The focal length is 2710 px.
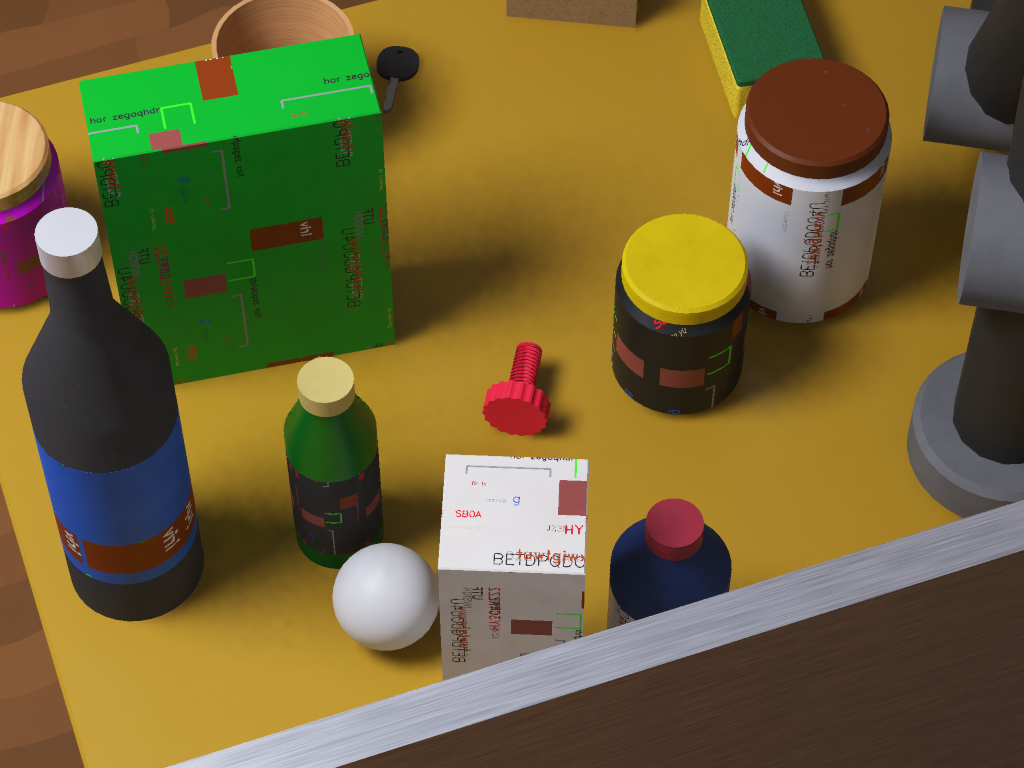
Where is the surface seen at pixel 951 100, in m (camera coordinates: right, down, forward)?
(0.258, -0.166, 1.590)

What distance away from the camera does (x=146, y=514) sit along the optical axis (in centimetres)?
143.7

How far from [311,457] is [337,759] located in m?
0.51

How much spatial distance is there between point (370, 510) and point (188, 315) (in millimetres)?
163

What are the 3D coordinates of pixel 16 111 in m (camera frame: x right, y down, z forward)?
(-0.292, -0.161, 1.599)

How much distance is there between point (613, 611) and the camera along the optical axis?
1.45m

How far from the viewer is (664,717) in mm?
1008

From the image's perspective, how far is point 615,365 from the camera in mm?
1599

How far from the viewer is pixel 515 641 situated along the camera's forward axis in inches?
53.90

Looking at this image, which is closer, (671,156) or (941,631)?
(941,631)

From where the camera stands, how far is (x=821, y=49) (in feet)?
5.80

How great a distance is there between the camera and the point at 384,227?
1536 mm

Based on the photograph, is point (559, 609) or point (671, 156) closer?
point (559, 609)

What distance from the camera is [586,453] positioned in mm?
1583

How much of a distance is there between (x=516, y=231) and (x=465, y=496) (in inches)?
14.69

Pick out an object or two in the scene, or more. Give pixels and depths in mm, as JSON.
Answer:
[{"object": "box", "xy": [510, 558], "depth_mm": 1318}, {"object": "jar", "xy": [681, 314], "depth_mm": 1518}]

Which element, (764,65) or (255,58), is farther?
(764,65)

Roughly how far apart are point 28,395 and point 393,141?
1.371 ft
